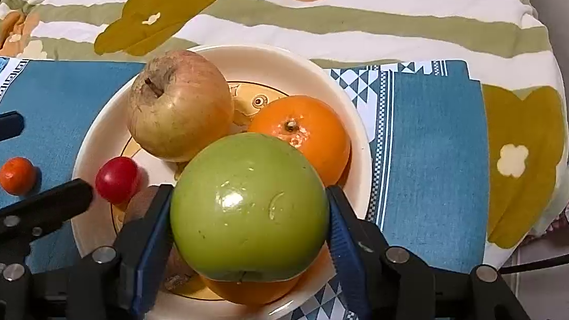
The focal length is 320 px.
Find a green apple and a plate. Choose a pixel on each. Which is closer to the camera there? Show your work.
Green apple: pixel (248, 213), depth ≈ 8.7 cm
Plate: pixel (260, 75), depth ≈ 23.9 cm
Depths: 8.7 < 23.9
Closer to the camera: green apple
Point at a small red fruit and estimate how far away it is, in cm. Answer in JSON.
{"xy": [118, 176], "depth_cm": 20.3}
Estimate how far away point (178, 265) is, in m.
0.155
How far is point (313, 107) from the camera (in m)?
0.172
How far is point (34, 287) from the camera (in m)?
0.060
